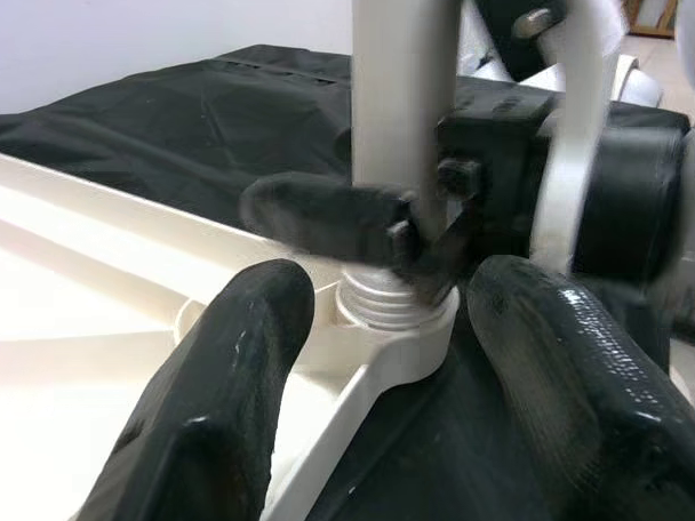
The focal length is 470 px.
[request] Depth comparison between the corner socket at (398, 306) and point (318, 195): which is farther?
[reply] the corner socket at (398, 306)
[request] Depth to point (460, 14), please.
[reply] roughly 14.4 centimetres
[request] Tell me the distance between point (641, 231) and the corner socket at (398, 306).
[reply] roughly 9.3 centimetres
[request] I want to know how far point (641, 231) is from the camera.
[reply] roughly 12.1 centimetres
[request] Kindly provide the distance between point (679, 154) and point (198, 327).
[reply] roughly 12.8 centimetres
[request] whether point (92, 311) is farther from the viewer than point (202, 146)
Answer yes or no.
[reply] no
[request] Is point (198, 327) out past 20 centimetres from the camera? Answer yes or no.
[reply] no
